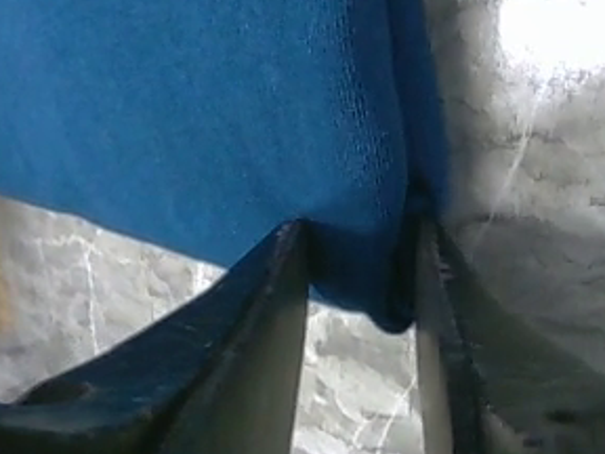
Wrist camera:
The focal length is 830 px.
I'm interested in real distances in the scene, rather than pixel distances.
(1) Distance of the spot at pixel (549, 211) relative to the spot at pixel (196, 408)?
Solution: approximately 73 mm
(2) Distance of the spot at pixel (379, 341) relative to the spot at pixel (101, 299)?
Solution: approximately 127 mm
(3) Distance of the spot at pixel (316, 221) relative to the spot at pixel (131, 5)?
Solution: approximately 58 mm
(4) Which one is more in the foreground, the spot at pixel (316, 221) or the spot at pixel (196, 408)?
Solution: the spot at pixel (196, 408)
